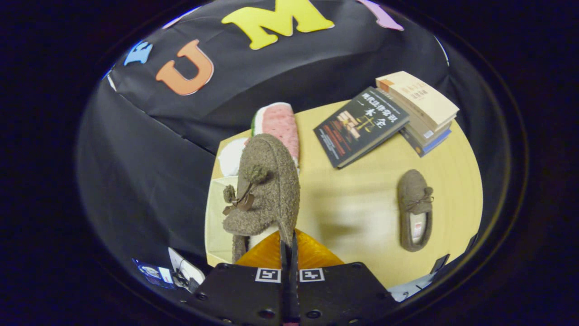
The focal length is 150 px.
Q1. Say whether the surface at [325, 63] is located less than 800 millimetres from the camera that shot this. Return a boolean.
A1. True

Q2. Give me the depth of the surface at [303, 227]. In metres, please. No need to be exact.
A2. 0.38 metres.

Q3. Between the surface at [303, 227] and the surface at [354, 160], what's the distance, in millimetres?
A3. 265 millimetres.

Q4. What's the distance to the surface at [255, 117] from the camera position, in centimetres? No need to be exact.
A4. 47 centimetres.

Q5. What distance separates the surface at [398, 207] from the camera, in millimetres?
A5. 292 millimetres.

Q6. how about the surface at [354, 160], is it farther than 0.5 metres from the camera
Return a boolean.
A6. False

